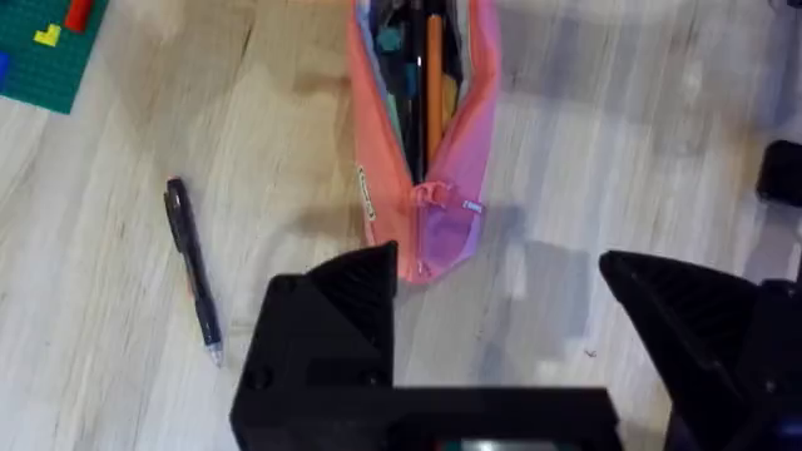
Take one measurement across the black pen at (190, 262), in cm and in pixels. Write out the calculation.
Actual size ~ 14.1 cm
Opposite edges: (172, 180), (214, 363)
Size in pixels = sqrt((214 - 172)**2 + (363 - 180)**2) = 188 px
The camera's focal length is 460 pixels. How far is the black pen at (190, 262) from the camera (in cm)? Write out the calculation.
Depth = focal length * actual size / size in pixels = 460 * 14.1 / 188 = 34.5 cm
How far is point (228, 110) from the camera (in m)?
0.36
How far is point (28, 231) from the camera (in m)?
0.35
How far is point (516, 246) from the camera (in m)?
0.34
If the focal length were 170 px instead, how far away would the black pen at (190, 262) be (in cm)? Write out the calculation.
Depth = focal length * actual size / size in pixels = 170 * 14.1 / 188 = 12.8 cm
